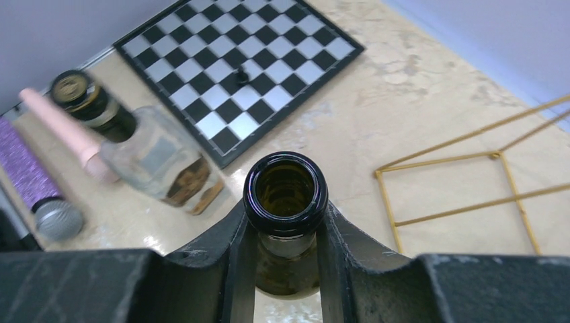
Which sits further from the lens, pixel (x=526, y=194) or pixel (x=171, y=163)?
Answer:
Pixel (x=526, y=194).
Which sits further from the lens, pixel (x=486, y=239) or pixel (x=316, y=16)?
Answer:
Pixel (x=316, y=16).
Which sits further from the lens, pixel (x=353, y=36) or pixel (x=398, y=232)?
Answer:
Pixel (x=353, y=36).
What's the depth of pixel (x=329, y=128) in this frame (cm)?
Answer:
Approx. 46.9 centimeters.
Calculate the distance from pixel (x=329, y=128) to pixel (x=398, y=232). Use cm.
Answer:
Approx. 18.8 centimeters.
